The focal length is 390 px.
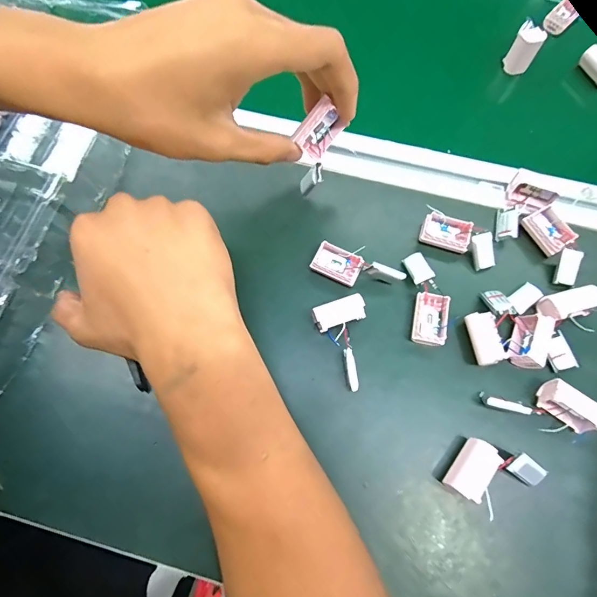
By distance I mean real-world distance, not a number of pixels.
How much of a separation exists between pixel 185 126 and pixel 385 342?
0.603 feet

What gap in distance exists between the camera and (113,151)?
0.32 meters

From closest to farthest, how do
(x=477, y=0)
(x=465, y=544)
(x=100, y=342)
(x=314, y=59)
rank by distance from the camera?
(x=314, y=59), (x=100, y=342), (x=465, y=544), (x=477, y=0)

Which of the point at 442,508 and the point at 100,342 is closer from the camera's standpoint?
the point at 100,342

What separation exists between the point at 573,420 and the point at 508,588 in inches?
4.24

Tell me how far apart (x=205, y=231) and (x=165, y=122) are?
5.9cm

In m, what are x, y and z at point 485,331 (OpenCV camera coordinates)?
(0.124, 0.022, 0.260)

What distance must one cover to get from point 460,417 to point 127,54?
0.28 m

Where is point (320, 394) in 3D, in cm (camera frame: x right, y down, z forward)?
(1.5, 6.5, 26.8)

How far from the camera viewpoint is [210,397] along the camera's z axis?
183 mm

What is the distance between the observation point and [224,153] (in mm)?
219

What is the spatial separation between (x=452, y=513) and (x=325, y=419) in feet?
0.32

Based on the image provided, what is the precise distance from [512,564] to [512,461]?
61 millimetres

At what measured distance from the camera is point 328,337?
0.909 ft

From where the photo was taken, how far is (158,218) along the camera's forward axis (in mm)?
216

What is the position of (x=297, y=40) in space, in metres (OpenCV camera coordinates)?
(0.000, -0.122, 0.185)

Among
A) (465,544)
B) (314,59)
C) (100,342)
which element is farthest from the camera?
(465,544)

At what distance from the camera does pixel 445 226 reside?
0.965 ft

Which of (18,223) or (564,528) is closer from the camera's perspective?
(564,528)

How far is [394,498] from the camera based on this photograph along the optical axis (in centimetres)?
25.0

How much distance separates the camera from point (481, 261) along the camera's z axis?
11.34 inches

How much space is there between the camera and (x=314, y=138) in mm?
253

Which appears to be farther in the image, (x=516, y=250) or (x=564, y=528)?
(x=516, y=250)
